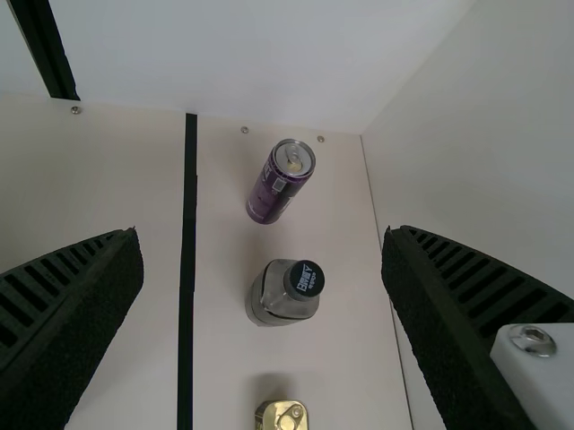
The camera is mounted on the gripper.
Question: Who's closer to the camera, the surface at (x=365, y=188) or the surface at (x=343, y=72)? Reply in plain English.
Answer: The surface at (x=343, y=72) sits closer.

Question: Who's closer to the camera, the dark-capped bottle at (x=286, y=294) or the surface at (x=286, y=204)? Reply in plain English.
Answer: The dark-capped bottle at (x=286, y=294) sits closer.

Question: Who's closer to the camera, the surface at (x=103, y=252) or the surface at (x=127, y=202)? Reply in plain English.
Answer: The surface at (x=103, y=252) sits closer.

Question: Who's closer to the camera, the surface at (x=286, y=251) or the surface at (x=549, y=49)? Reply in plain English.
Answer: The surface at (x=549, y=49) sits closer.

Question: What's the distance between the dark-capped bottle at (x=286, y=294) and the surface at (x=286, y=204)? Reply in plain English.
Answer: My estimate is 15.7 centimetres.

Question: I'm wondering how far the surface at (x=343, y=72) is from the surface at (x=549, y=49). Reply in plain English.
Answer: They're about 25.9 centimetres apart.

